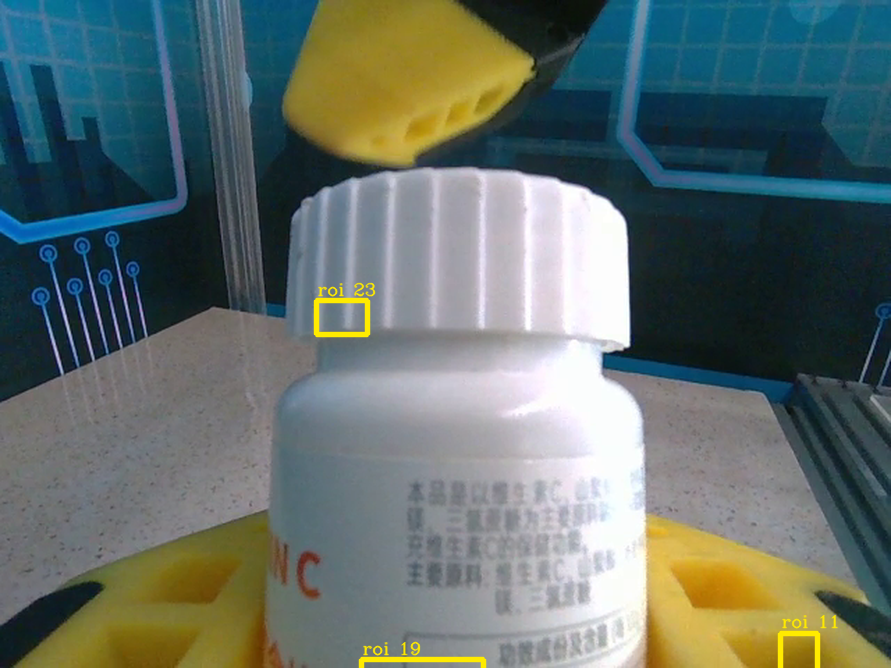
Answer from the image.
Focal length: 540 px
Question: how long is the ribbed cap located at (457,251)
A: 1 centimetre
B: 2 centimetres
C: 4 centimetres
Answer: C

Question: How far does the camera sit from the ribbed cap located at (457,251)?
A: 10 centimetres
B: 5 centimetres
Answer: B

